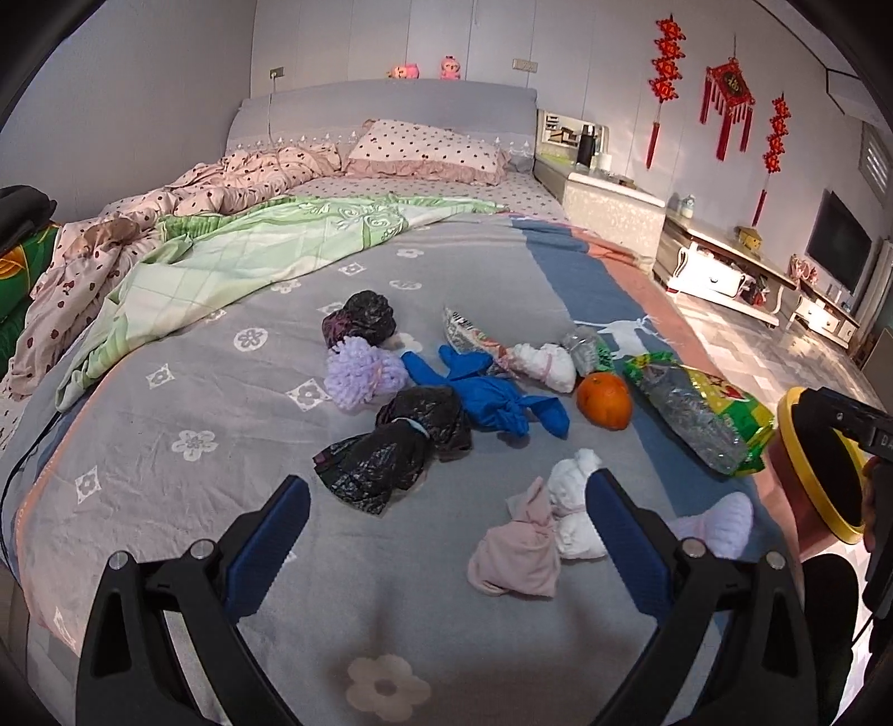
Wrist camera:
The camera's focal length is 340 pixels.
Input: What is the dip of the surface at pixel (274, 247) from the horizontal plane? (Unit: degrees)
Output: 5 degrees.
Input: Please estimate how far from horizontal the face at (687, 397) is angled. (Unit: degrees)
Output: 90 degrees.
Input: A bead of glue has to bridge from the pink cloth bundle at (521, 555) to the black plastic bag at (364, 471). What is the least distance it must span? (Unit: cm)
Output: 5 cm.
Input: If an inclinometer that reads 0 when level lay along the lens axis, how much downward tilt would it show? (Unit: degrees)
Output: 39 degrees.
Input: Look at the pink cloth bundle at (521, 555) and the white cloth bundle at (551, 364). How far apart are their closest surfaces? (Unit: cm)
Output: 13 cm.
